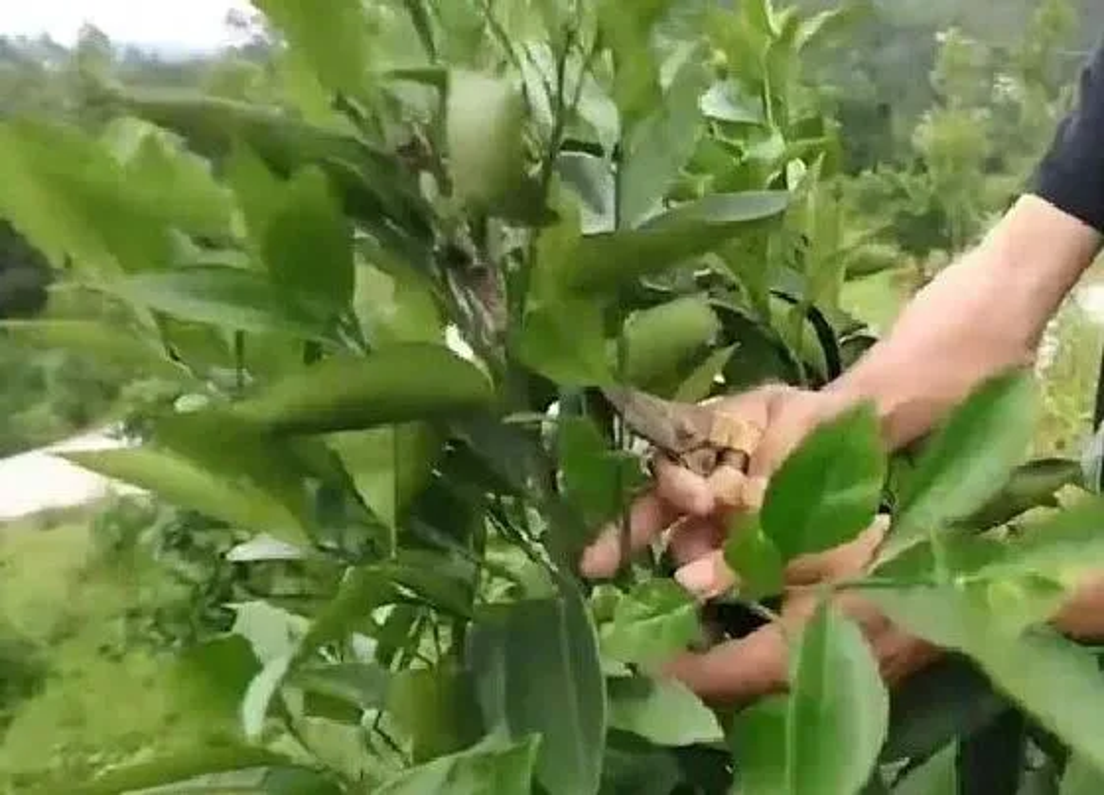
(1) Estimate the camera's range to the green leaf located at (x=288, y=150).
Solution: It's roughly 45.5 inches from the lens.
